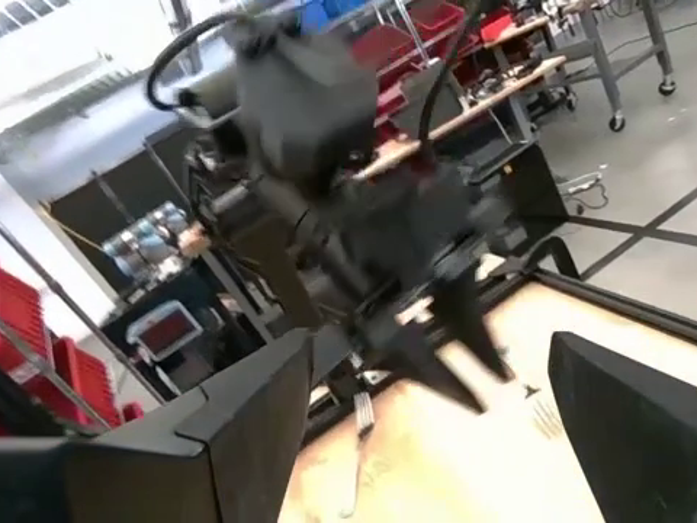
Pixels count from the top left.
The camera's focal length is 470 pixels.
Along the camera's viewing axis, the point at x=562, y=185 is 3.03 m out.
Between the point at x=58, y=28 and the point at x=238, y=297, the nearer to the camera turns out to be the point at x=238, y=297.
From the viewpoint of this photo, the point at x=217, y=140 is 0.28 m away.
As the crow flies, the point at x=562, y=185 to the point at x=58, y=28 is 3.79 m.
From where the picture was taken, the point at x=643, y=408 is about 0.07 m away.
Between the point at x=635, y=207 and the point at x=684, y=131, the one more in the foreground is the point at x=635, y=207.
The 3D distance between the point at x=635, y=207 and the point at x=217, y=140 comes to 2.69 m.
